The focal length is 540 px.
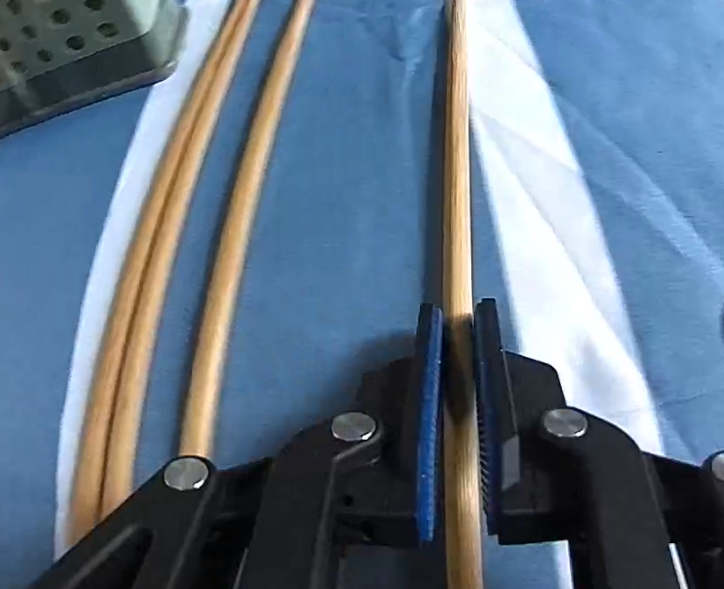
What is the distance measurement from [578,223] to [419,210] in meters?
0.04

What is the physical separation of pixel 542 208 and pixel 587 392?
0.178ft

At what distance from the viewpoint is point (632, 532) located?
55mm

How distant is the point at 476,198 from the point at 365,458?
9.3 centimetres

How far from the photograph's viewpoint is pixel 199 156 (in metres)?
0.18

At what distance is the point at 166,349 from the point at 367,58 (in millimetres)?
126

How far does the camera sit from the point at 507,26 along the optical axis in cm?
18.4

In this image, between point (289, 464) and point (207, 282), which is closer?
point (289, 464)

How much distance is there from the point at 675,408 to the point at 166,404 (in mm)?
128

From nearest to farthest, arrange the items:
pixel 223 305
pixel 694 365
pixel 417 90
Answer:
pixel 694 365
pixel 223 305
pixel 417 90

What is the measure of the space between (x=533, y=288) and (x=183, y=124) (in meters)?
0.14

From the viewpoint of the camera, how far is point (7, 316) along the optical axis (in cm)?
16.8

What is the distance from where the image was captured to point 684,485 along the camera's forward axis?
65 millimetres

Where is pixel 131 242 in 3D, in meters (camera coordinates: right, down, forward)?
(-0.077, -0.014, 0.171)

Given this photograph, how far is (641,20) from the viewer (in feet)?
0.57

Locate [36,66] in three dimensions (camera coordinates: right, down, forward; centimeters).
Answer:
(-15.1, -9.0, 19.7)

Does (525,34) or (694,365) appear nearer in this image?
(694,365)

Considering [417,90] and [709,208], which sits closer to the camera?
[709,208]

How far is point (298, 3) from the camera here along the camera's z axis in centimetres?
21.4

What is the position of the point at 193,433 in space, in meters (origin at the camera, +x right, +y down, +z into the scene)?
(-0.043, 0.036, 0.131)

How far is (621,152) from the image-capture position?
146 mm

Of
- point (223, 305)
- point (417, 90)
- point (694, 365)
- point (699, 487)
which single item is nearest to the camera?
point (699, 487)

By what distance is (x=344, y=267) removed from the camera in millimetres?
148
